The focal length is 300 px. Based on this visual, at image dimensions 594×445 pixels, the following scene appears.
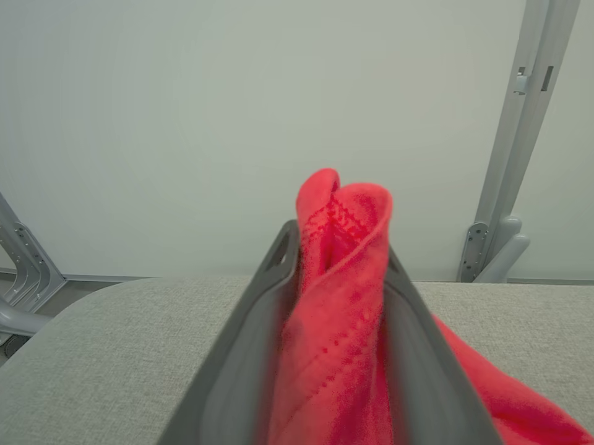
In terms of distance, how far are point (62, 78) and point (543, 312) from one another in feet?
2.412

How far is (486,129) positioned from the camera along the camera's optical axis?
1.422ft

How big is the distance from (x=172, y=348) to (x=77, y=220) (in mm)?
625

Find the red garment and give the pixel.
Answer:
(345, 296)

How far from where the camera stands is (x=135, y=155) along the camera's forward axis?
0.577 metres

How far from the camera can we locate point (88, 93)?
52.1 cm

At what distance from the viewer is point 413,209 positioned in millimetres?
534

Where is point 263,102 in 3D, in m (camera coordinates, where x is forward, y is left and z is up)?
(0.475, 0.052, 0.190)

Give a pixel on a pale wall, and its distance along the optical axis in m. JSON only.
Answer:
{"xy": [172, 123], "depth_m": 0.525}

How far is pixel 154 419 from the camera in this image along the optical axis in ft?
0.638

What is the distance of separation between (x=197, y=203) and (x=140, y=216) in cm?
14.3

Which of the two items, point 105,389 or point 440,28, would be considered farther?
point 440,28

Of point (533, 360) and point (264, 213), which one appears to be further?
point (264, 213)

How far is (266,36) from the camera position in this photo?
0.421 metres

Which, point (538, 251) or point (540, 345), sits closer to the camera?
point (540, 345)

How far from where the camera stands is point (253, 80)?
45.9 centimetres

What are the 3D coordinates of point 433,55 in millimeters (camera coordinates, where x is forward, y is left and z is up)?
(392, -188, 232)

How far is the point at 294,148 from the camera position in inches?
20.02

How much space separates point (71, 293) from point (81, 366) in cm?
66.6
